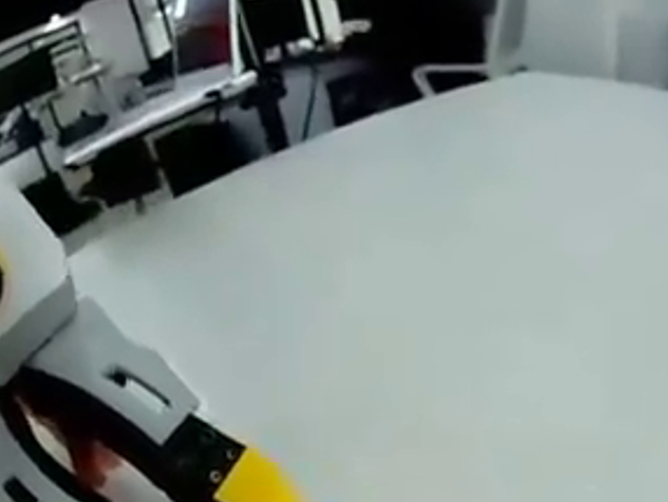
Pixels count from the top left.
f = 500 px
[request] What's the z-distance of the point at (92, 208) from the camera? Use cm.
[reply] 323.3 cm
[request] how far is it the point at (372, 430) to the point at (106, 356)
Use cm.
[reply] 11.7 cm
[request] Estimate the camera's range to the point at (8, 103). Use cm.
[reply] 268.4 cm
